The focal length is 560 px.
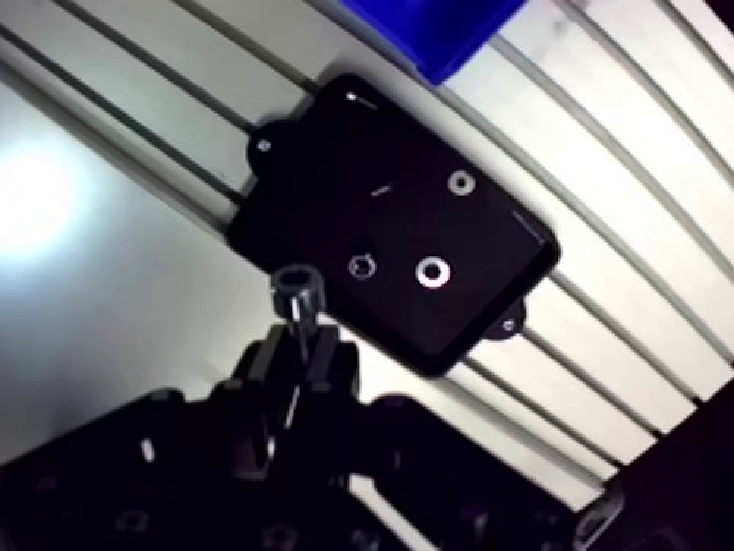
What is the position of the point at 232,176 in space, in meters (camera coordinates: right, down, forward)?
(-0.098, -0.072, 0.398)

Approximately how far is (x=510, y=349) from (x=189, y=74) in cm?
32.3

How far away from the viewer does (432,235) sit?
397mm

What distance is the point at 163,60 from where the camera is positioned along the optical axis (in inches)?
14.27

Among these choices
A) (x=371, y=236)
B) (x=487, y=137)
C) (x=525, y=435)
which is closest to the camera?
(x=487, y=137)

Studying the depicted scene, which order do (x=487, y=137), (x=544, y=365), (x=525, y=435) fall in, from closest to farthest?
(x=487, y=137)
(x=544, y=365)
(x=525, y=435)

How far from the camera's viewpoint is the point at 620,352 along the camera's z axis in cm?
42.8

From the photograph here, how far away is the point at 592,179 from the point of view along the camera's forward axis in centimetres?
36.6

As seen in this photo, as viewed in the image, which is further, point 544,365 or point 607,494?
point 607,494

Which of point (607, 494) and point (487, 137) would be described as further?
point (607, 494)

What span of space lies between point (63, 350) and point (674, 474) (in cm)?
191.4

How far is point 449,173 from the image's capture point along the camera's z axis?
376 millimetres

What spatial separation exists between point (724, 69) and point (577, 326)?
231 mm

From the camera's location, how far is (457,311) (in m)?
0.422

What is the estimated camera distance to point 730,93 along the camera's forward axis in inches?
12.69

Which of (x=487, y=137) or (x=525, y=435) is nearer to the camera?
(x=487, y=137)

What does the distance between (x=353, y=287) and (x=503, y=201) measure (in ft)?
0.419

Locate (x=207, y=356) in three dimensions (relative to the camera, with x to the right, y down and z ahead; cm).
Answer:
(-13.5, 6.8, 45.9)

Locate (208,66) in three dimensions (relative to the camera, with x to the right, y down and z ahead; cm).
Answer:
(-11.2, -14.5, 36.2)

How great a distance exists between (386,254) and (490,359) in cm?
12.6

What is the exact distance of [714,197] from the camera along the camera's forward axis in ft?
1.175

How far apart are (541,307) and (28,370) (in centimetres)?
49.6

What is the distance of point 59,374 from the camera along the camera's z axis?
1.622 ft
